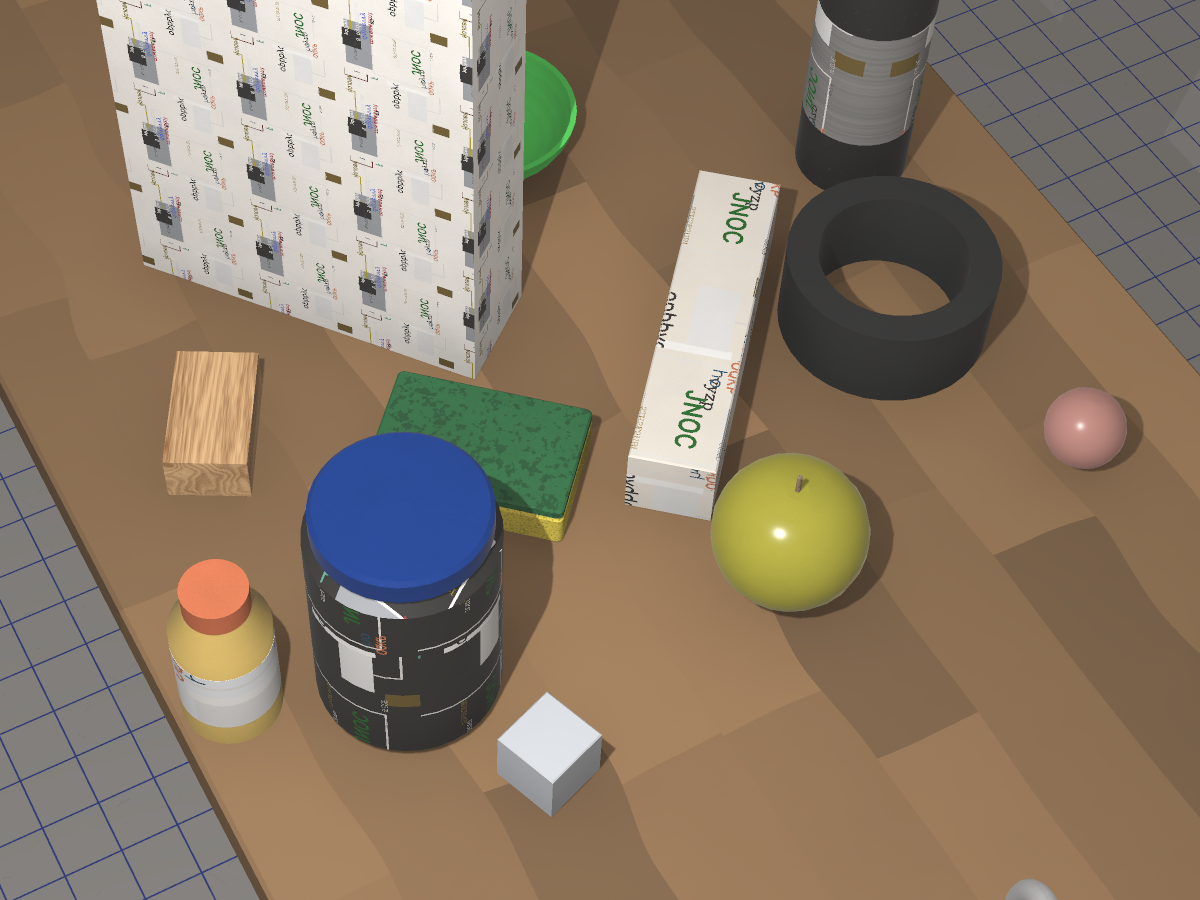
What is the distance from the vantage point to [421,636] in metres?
0.993

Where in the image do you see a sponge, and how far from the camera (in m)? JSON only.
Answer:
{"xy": [504, 442], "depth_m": 1.146}

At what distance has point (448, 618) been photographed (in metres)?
0.990

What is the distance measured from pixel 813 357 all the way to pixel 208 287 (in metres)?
0.310

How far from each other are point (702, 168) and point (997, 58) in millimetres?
1291

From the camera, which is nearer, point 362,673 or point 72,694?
point 362,673

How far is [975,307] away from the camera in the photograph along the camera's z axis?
1.178 metres

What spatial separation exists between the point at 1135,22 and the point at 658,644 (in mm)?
1619

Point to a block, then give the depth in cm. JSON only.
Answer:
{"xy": [213, 424], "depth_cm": 114.6}

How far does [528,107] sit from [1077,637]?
41.7cm

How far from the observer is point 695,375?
45.51 inches

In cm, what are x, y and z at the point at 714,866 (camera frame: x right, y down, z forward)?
(5.0, 18.2, 105.0)

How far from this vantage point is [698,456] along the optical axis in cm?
112.8

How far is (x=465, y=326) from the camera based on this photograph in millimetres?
1168

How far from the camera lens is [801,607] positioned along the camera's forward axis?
1100 millimetres

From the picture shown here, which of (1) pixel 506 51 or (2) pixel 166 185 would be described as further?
(2) pixel 166 185

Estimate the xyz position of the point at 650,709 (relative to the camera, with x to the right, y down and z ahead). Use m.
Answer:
(0.023, 0.118, 1.094)

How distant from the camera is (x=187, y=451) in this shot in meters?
1.136

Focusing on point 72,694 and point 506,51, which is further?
point 72,694
